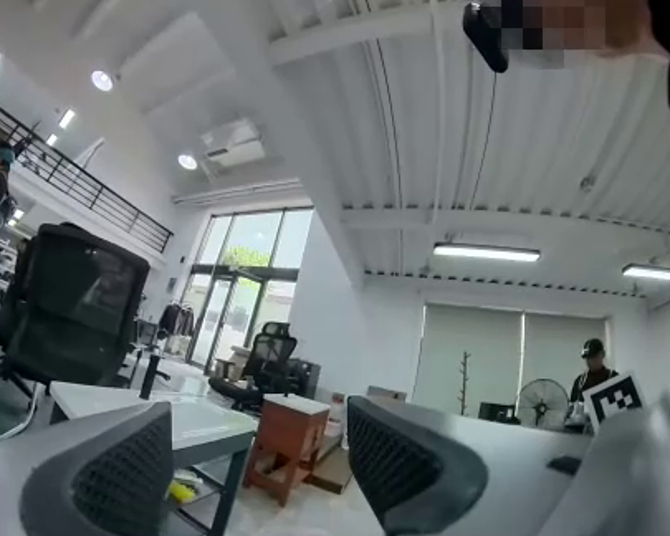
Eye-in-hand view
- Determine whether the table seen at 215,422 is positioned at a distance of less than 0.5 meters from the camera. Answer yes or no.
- no
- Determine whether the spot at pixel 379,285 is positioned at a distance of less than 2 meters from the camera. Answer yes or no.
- no
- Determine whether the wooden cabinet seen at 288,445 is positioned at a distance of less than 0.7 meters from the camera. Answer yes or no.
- no
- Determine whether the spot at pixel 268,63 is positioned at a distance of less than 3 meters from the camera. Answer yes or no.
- yes
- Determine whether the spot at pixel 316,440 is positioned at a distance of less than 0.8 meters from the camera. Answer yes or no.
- no
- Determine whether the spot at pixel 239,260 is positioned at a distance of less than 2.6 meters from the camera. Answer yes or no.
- no
